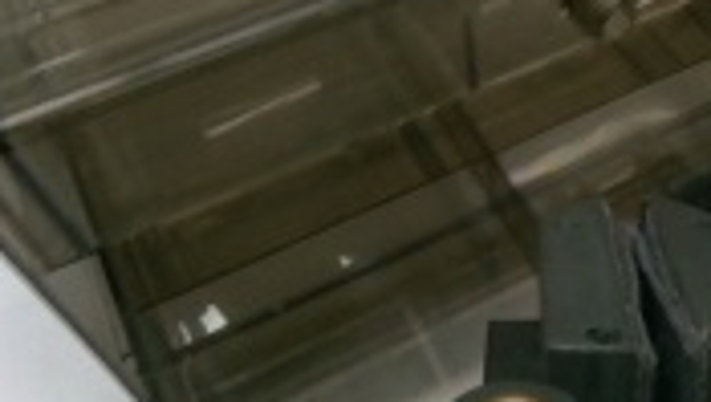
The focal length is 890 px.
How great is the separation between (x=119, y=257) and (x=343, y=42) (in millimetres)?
55

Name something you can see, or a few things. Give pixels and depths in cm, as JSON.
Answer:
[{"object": "box", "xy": [343, 42], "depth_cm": 14.4}]

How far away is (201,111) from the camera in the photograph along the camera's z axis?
0.143 metres

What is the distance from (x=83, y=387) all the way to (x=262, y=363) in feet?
0.144

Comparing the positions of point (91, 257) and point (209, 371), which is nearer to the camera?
point (91, 257)

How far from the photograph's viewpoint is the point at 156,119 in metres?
0.141

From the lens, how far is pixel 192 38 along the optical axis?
136 millimetres

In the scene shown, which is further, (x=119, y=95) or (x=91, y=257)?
(x=91, y=257)

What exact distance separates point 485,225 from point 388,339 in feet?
0.128

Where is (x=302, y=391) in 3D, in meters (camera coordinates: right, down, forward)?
(-0.012, 0.045, 0.213)

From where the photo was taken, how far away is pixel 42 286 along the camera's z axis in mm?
156

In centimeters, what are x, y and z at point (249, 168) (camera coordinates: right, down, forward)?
(-1.7, -0.5, 15.6)

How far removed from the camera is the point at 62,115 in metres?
0.134

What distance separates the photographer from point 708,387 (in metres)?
0.071

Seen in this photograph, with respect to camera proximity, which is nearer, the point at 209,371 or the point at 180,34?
the point at 180,34

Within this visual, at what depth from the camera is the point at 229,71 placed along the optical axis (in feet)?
0.457

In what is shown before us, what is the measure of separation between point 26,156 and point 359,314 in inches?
4.03

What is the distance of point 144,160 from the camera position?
145 mm
